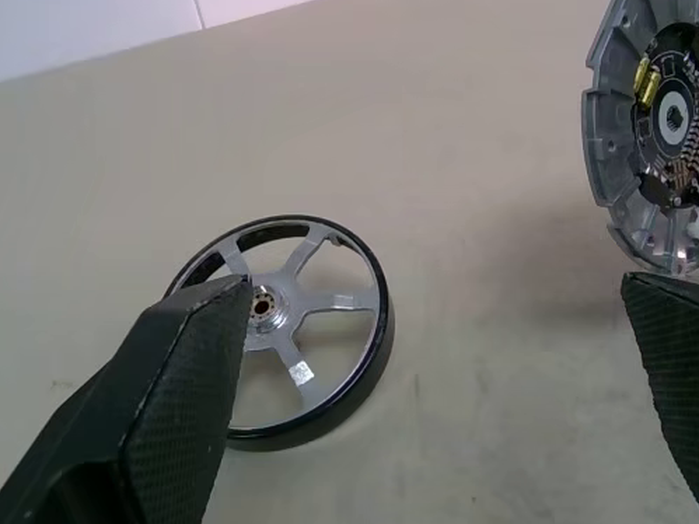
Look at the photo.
The 3D distance between the point at (142, 444) and the point at (377, 444) comes to 12.3 cm.
As the crow flies, the point at (675, 292) to the point at (467, 343) is 11.9 cm.
Of the point at (432, 168) and the point at (614, 463), the more distant from the viewpoint is the point at (432, 168).
The point at (675, 292) has a depth from the camera of 8.4 cm.
Going straight from the point at (510, 436) to the point at (614, 463) covers 3.0 cm.
